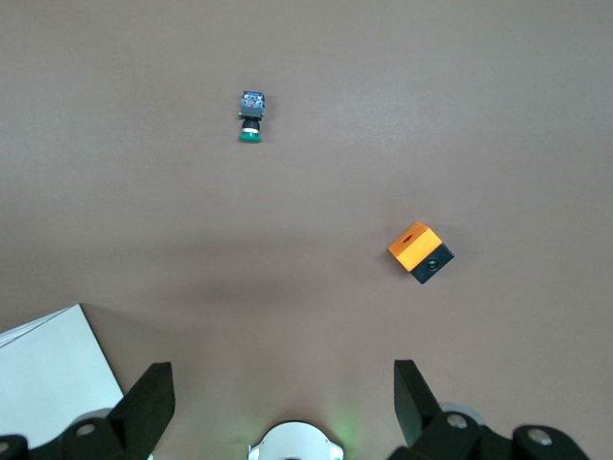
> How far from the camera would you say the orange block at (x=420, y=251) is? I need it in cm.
60.1cm
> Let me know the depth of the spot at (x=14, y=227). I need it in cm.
69.1cm
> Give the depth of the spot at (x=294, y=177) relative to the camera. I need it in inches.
26.1in
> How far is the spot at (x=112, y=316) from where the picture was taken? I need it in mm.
716mm
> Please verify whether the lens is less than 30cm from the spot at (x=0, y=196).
no
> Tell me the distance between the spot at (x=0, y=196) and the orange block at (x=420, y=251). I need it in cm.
75.1cm
